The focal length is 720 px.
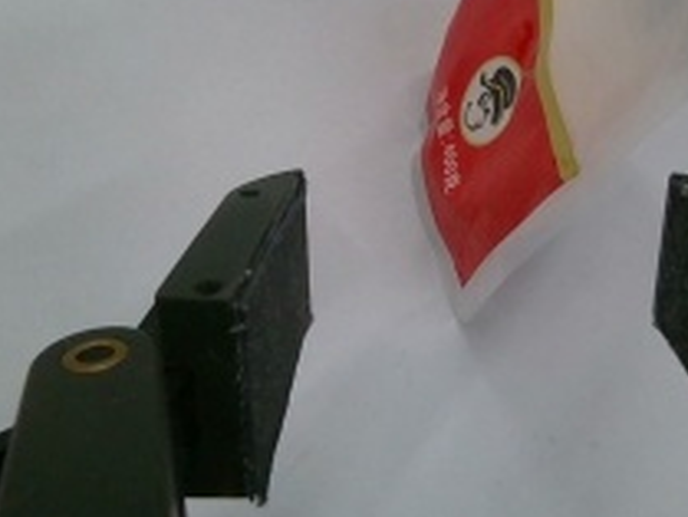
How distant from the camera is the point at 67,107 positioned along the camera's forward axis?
183 millimetres

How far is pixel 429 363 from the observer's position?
176mm

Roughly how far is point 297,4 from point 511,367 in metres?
0.127

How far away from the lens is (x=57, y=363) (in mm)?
73

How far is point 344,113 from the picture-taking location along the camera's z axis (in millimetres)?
205

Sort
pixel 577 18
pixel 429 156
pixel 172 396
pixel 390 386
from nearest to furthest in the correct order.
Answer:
pixel 172 396 < pixel 577 18 < pixel 390 386 < pixel 429 156

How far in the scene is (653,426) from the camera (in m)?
0.186

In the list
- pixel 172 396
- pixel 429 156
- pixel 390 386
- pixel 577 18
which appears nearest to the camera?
pixel 172 396

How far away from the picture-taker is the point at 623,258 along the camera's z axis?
209 mm

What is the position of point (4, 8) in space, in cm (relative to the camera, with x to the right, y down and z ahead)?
(-8.8, -6.5, 19.1)

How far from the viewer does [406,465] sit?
0.163 m

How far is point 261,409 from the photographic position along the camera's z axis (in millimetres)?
83

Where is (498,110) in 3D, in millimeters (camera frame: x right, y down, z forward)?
(36, -35, 163)

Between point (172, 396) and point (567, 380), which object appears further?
point (567, 380)

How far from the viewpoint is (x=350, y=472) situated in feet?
0.524

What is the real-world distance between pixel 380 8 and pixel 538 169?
0.360 feet

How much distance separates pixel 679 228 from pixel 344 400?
90 millimetres

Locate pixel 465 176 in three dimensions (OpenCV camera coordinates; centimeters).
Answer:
(3.0, -2.0, 17.2)

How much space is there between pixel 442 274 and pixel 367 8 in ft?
0.313

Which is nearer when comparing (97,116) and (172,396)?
(172,396)

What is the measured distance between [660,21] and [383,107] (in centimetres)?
10.3

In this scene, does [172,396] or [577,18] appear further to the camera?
[577,18]
